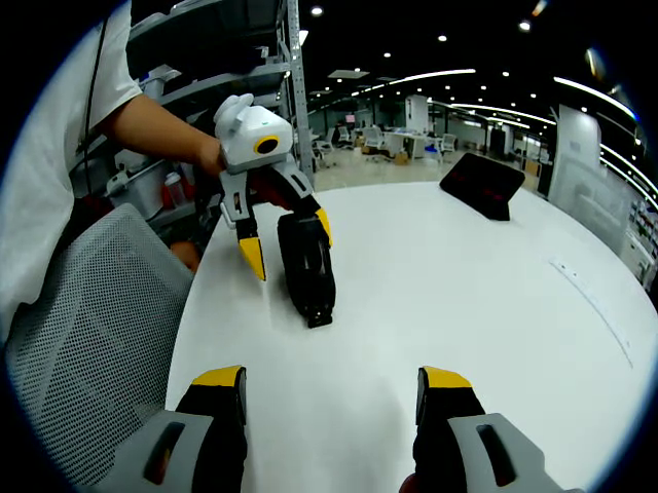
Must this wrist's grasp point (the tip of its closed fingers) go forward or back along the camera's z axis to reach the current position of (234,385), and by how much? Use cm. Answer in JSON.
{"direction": "back", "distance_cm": 4.7}

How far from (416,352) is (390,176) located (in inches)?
133.90

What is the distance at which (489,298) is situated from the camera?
0.684ft

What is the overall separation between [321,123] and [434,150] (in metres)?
2.88

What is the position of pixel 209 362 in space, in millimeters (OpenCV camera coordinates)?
(-118, 97, 168)

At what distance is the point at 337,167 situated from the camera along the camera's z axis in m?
3.68

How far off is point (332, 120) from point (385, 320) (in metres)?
5.86

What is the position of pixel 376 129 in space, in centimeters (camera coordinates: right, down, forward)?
(99.6, -293.5, 418.0)

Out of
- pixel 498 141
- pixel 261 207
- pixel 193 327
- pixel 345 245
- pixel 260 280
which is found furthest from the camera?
pixel 498 141

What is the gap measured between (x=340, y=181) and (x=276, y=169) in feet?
9.81

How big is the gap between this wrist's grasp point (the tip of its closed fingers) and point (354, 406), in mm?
52

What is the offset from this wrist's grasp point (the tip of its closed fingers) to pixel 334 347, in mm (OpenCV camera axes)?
(-2, 16, 58)

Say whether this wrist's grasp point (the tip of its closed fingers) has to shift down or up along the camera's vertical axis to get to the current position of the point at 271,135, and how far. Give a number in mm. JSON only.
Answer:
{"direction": "up", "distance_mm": 186}

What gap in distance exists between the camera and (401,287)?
0.787 feet

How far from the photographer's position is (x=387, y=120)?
4.73 m

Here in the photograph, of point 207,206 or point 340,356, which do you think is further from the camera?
point 207,206

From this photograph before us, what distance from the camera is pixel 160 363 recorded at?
0.566 ft

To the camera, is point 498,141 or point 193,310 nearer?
point 193,310

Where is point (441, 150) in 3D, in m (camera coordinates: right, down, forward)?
(2.478, -2.502, 4.032)

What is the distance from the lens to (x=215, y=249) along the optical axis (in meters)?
0.34

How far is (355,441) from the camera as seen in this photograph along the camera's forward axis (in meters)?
0.11

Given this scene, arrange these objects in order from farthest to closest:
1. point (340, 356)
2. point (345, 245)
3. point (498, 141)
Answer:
point (498, 141)
point (345, 245)
point (340, 356)

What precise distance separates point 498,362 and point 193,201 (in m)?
1.18

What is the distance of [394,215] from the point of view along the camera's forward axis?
39.4cm

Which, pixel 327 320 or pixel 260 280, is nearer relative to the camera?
pixel 327 320

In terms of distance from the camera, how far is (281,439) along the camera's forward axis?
115mm

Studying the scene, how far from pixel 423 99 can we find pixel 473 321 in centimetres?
599.0
